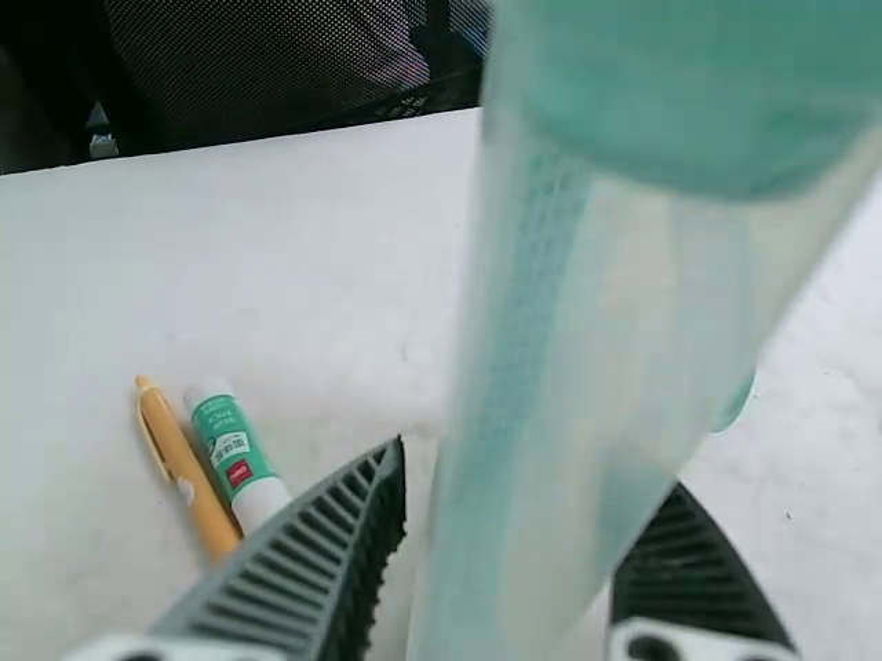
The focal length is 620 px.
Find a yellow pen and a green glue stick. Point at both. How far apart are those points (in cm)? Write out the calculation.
Yellow pen: pixel (179, 464), depth ≈ 25.3 cm
Green glue stick: pixel (255, 492), depth ≈ 23.8 cm
Offset across the image ≈ 3.6 cm
Depth offset = 25.3 - 23.8 = 1.5 cm
Total distance = sqrt(offset across the image^2 + depth offset^2) = sqrt(3.6^2 + 1.5^2) = 3.9 cm
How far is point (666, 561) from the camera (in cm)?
9.1
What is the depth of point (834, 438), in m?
0.25
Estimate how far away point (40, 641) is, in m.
0.22
